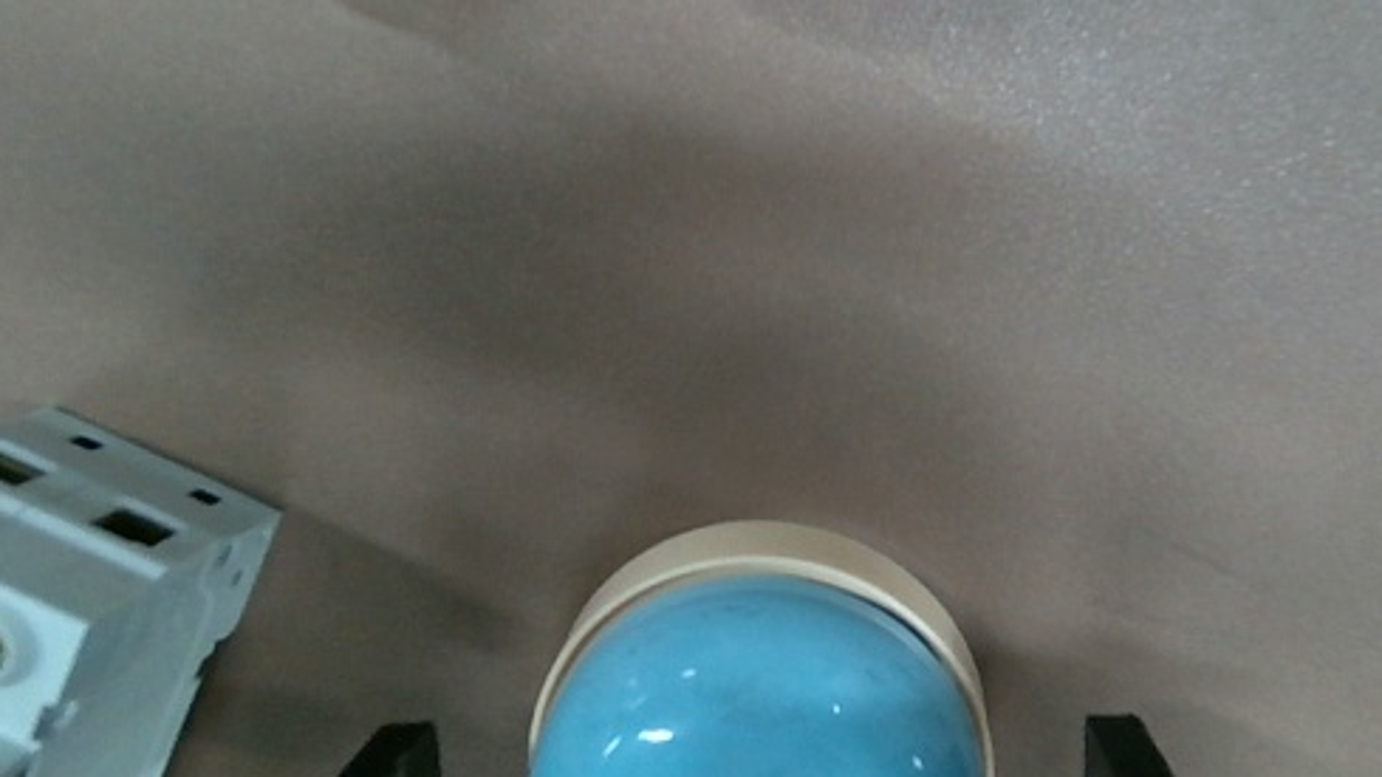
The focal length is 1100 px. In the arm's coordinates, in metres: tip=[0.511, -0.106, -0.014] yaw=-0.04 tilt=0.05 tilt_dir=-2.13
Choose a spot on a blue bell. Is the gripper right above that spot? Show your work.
Blue bell: pixel (758, 775)
Where the gripper would land: (762, 738)
Error right in the picture ≈ 0.003 m
Error up in the picture ≈ 0.017 m (measured parallel to the ground, though from here the point appears below the landing spot)
Picture right, in the arm's axes = (cos(yaw), sin(yaw)) = (cos(-0.04), sin(-0.04)) = (0.999, -0.040)
Picture up, in the arm's axes = (-sin(yaw), cos(yaw)) = (0.040, 0.999)
Move = error right × picture right + error up × picture up = 0.003 × (0.999, -0.040) + 0.017 × (0.040, 0.999) = (0.004, 0.017) m
Target = tip + move = (0.511, -0.106) + (0.004, 0.017) = (0.515, -0.089) m
Distance to move = √(0.004² + 0.017²) = 0.017 m
Lined up (within 0.02 m)? 0.017 < 0.02, so yes
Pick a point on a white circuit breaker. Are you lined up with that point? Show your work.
White circuit breaker: pixel (52, 574)
Where the gripper would land: (762, 738)
Error right in the picture ≈ -0.073 m
Error up in the picture ≈ 0.042 m
Picture right, in the arm's axes = (cos(yaw), sin(yaw)) = (cos(-0.04), sin(-0.04)) = (0.999, -0.040)
Picture up, in the arm's axes = (-sin(yaw), cos(yaw)) = (0.040, 0.999)
Move = error right × picture right + error up × picture up = -0.073 × (0.999, -0.040) + 0.042 × (0.040, 0.999) = (-0.071, 0.045) m
Target = tip + move = (0.511, -0.106) + (-0.071, 0.045) = (0.440, -0.061) m
Distance to move = √((-0.071)² + 0.045²) = 0.084 m
Lined up (within 0.02 m)? 0.084 ≥ 0.02, so no
